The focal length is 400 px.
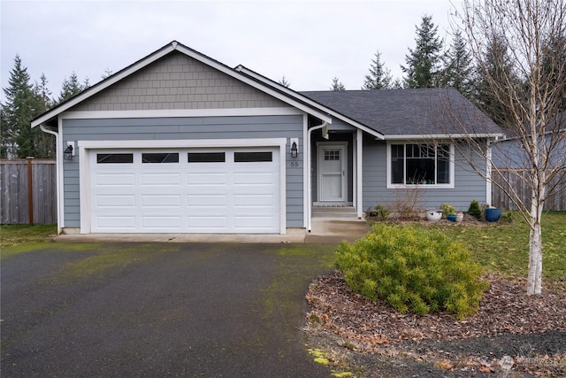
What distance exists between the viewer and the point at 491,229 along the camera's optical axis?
34.2 ft

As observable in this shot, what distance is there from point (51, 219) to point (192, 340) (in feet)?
34.0

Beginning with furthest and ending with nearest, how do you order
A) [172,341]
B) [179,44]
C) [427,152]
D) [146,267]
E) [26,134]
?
[26,134] > [427,152] > [179,44] > [146,267] > [172,341]

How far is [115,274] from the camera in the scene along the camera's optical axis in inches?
242

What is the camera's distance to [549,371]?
3.06m

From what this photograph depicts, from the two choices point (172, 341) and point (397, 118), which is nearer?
point (172, 341)

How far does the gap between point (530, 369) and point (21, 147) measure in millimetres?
39220

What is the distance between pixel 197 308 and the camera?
4.61m

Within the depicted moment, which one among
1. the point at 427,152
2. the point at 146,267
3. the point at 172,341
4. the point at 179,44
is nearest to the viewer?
the point at 172,341

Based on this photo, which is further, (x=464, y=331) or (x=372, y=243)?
(x=372, y=243)

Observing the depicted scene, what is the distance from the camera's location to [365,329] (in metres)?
3.98

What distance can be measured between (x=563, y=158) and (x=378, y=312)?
106 inches

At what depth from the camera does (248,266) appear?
653 centimetres

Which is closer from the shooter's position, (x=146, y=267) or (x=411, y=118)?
(x=146, y=267)

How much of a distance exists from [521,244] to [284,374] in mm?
7198

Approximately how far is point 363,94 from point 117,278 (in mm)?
13204

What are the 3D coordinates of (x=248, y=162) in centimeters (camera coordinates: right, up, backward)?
(-83, 63, -960)

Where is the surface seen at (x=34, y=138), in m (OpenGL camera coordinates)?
(-21.32, 4.33, -34.53)

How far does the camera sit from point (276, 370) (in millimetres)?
3113

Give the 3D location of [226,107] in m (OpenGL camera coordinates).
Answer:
(-1.32, 1.91, -9.45)

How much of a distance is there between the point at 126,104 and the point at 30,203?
5.06 meters

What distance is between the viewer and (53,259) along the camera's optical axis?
7.20m

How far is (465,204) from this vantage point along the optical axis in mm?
12938
